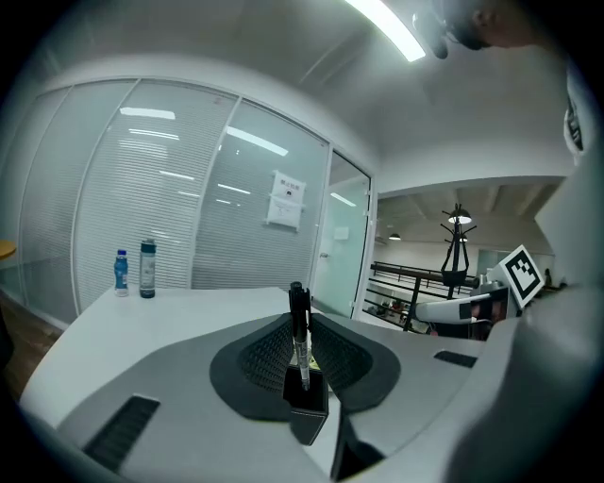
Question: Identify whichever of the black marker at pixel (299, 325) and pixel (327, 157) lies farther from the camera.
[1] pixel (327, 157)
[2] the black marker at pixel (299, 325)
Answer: 1

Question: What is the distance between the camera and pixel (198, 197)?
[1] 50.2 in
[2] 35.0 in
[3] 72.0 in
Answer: 2

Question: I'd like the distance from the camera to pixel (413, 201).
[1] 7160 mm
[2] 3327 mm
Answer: 2

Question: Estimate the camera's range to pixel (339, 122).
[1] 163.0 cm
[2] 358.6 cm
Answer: 1

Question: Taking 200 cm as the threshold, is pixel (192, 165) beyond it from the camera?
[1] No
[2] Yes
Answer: 1

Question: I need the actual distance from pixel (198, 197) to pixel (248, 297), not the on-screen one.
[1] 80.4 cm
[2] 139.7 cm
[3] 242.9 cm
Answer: 1

